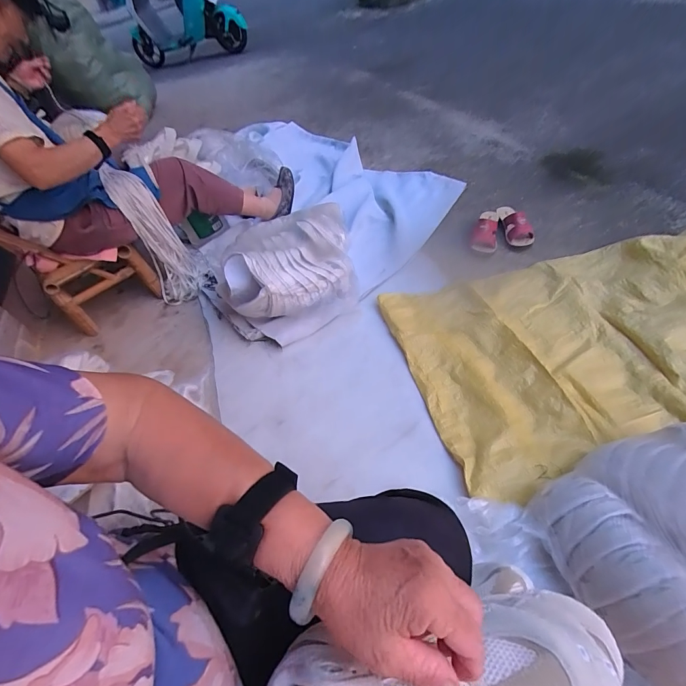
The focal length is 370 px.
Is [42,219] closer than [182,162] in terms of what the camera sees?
Yes

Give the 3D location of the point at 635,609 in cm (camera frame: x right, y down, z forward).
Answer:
(40.5, 37.0, 51.6)

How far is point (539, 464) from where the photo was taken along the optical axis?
75.2 cm

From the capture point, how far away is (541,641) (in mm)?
263

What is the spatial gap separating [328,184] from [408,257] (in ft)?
2.19

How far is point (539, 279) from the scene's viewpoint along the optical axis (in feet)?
3.74

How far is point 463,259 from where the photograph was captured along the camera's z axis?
1.24 metres

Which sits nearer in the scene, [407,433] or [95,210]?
[407,433]

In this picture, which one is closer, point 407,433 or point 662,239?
point 407,433

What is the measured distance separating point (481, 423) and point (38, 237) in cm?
132.5

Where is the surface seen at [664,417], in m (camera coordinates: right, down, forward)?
(0.695, 0.161, 0.806)

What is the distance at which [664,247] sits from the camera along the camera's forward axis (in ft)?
3.52

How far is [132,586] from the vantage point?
220 millimetres

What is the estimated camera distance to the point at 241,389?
102.9 cm

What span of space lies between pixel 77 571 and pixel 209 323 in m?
1.07

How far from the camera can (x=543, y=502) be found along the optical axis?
2.168ft

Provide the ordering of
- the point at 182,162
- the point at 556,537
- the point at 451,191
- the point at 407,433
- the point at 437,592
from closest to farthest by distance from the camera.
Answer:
the point at 437,592 → the point at 556,537 → the point at 407,433 → the point at 182,162 → the point at 451,191

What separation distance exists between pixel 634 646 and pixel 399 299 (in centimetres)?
84.5

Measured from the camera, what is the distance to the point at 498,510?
67.7 cm

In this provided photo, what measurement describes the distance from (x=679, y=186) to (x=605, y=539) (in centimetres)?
153.3

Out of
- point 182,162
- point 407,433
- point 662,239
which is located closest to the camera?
point 407,433

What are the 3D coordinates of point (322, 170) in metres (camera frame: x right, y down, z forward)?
(-0.096, -0.804, 1.735)

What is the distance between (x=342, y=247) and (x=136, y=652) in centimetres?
113.8
